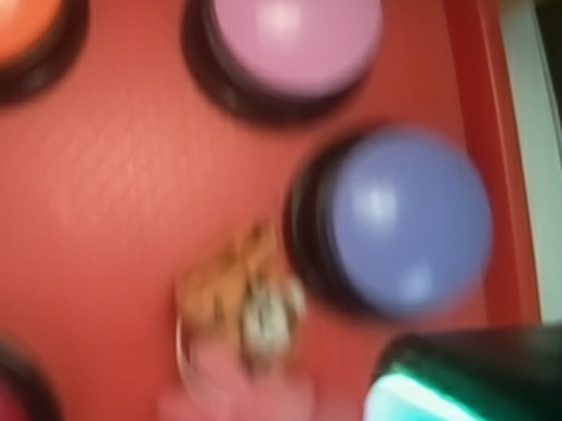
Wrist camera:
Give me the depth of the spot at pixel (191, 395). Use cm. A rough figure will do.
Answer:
about 21 cm
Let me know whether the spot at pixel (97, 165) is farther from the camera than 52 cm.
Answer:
no
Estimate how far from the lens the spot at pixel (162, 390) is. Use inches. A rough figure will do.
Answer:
about 8 in
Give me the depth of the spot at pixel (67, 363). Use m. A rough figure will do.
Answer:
about 0.20 m
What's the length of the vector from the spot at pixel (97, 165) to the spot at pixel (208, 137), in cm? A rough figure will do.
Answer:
about 5 cm
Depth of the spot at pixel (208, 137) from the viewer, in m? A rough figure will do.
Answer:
about 0.23 m
